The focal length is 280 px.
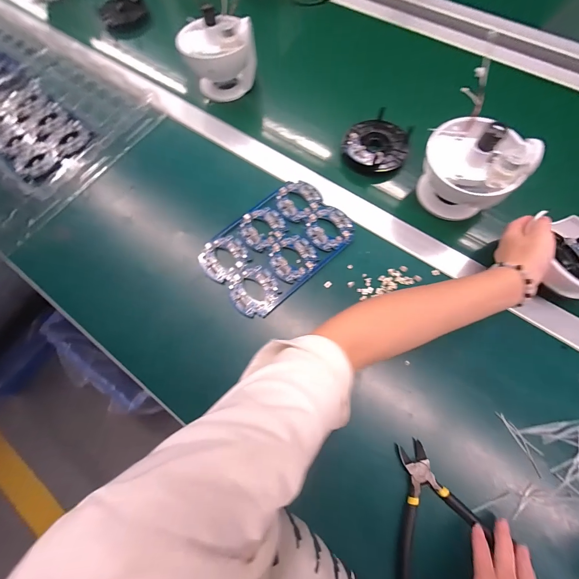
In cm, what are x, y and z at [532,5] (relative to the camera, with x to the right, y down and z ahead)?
(50.8, -59.4, 57.9)

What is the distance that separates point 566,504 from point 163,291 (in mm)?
670

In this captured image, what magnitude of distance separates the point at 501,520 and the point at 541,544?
4.3 centimetres

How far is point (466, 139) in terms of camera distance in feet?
1.198

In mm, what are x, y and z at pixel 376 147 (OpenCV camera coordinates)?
(138, -226, 440)

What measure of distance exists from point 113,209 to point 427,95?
687 mm

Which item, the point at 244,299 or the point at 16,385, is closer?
the point at 244,299

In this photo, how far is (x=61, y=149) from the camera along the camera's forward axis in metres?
0.470

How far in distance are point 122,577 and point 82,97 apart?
2.307ft

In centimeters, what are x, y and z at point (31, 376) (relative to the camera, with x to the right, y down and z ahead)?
(-94.6, 31.7, 101.4)

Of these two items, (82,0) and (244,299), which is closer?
(244,299)

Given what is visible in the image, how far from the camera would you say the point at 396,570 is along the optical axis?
26.9 centimetres

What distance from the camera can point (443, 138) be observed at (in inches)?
14.40

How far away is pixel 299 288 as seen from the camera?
0.371 meters

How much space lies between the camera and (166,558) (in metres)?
0.102

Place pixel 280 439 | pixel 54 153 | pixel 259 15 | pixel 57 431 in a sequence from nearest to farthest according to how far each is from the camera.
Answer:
pixel 280 439 < pixel 54 153 < pixel 259 15 < pixel 57 431

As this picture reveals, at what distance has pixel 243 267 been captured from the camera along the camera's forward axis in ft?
1.235

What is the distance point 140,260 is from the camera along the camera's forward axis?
1.823 feet

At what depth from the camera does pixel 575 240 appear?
35.4 centimetres

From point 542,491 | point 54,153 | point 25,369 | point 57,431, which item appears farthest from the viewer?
point 57,431

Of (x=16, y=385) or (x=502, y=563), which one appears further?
(x=16, y=385)

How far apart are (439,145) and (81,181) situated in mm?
543

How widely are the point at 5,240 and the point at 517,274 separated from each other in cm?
65.9
